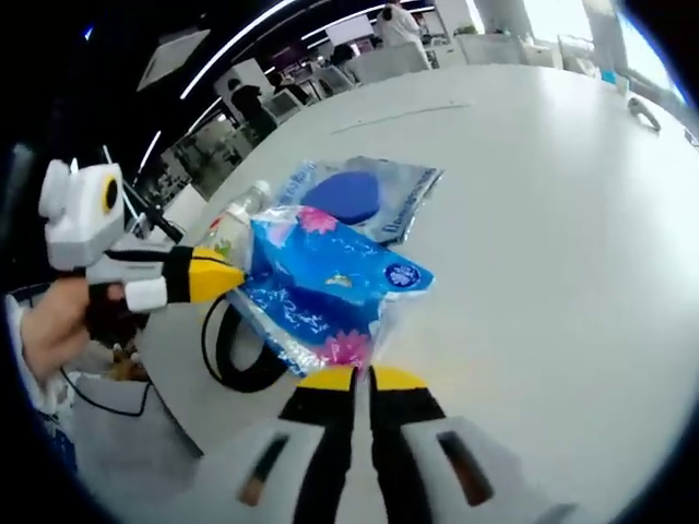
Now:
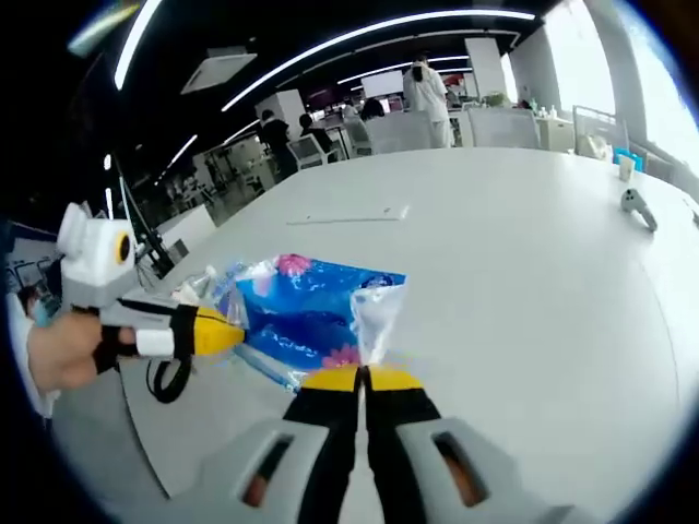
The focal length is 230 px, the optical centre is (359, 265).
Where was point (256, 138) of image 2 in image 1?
[220, 117]
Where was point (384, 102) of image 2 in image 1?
[354, 46]
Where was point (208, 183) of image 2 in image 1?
[182, 175]
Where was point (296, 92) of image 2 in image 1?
[253, 60]
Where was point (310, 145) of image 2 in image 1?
[286, 100]
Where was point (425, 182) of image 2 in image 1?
[464, 84]
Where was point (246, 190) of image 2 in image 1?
[223, 168]
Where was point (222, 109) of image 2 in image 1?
[181, 97]
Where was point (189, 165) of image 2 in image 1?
[159, 163]
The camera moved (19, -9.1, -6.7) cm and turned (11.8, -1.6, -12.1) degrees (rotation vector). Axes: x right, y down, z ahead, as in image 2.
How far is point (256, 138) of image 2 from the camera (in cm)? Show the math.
Match in image 1: (220, 117)
Lens distortion: too large to triangulate
Depth ≈ 413.4 cm
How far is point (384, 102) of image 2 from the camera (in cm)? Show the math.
Match in image 1: (354, 46)
Lens distortion: too large to triangulate
Depth ≈ 259.8 cm
